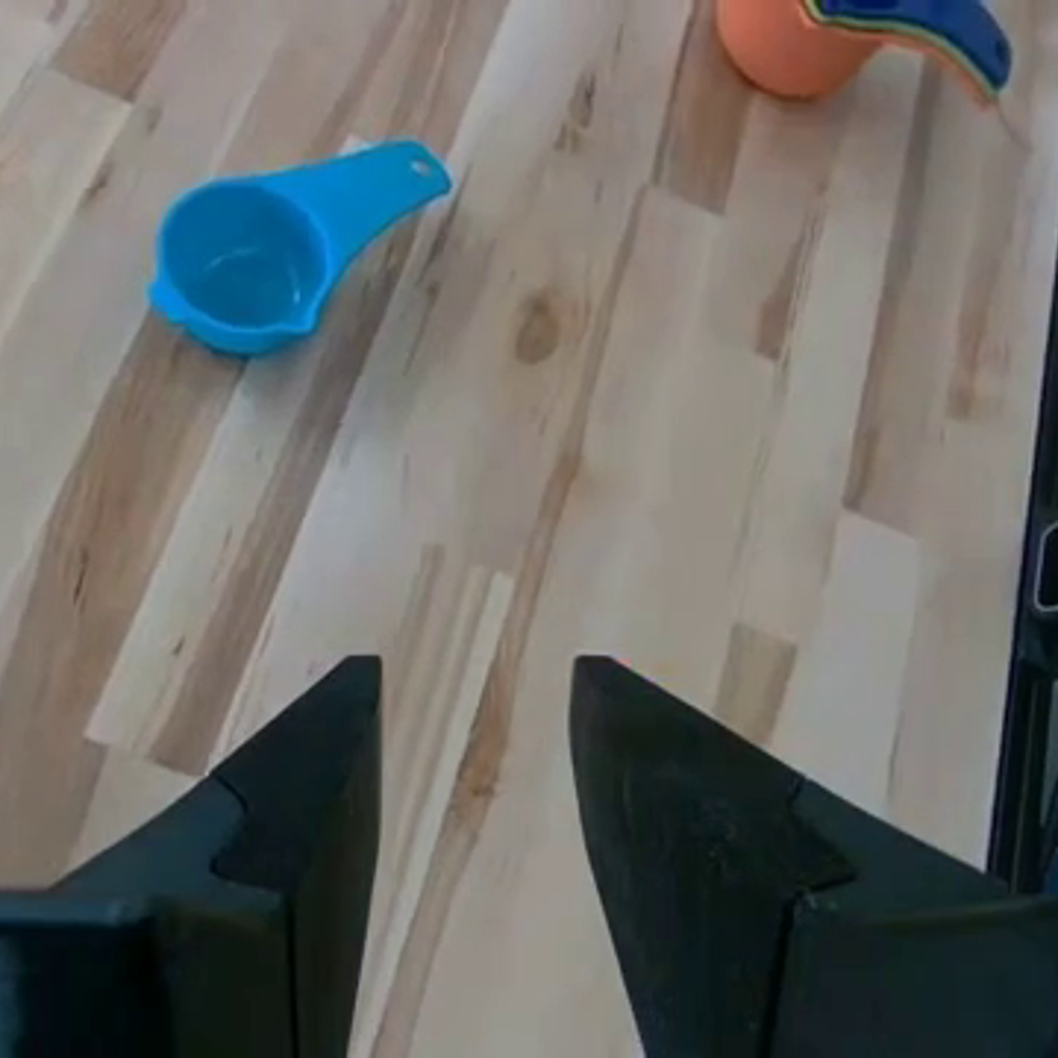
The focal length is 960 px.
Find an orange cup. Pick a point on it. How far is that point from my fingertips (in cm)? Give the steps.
Where the fingertips would meet: at (492, 703), depth: about 11.0 cm
Orange cup: at (797, 57), depth: about 45.0 cm
Forward = object depth - fingertip depth = 45.0 - 11.0 = 34.0 cm
Right of the fingertips: about 17.8 cm
Down from the fingertips: about -24.8 cm
Straight-line distance = sqrt(forward^2 + right^2 + down^2) = sqrt(34.0^2 + 17.8^2 + (-24.8)^2) = 45.7 cm
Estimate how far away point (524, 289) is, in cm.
42.2
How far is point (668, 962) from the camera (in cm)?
7.9
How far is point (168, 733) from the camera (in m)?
0.340
